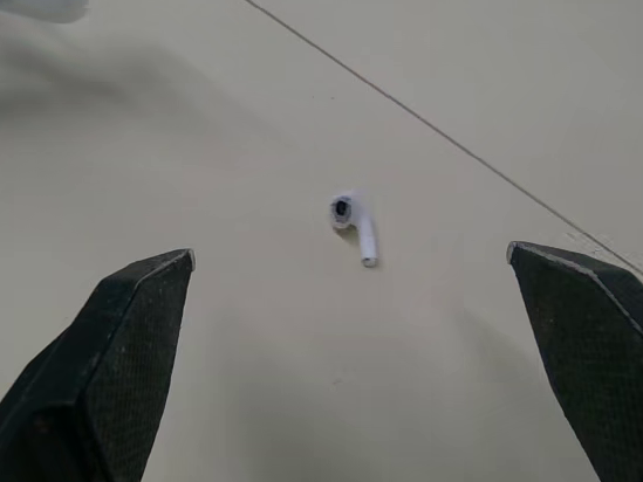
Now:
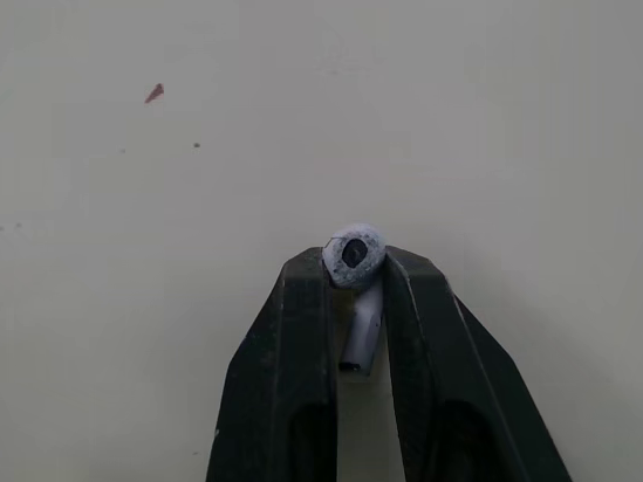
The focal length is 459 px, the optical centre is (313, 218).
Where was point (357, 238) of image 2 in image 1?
moved
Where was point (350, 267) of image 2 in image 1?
on the gripper
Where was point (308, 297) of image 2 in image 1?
on the gripper
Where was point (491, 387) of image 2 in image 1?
on the gripper
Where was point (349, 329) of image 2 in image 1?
on the gripper
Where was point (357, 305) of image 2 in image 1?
moved
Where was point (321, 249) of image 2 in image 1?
moved
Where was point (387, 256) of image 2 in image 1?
on the gripper
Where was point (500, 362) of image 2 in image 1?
on the gripper
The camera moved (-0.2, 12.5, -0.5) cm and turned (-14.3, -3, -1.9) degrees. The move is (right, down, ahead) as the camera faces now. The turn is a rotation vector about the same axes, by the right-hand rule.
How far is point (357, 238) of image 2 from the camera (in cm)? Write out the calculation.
Same point in image 1: it moved, so can't triangulate
Depth by eye ≈ 9.2 cm
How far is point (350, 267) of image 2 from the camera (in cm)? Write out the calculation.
Same point in image 1: it moves with the camera, so can't triangulate
Depth by eye ≈ 9.0 cm
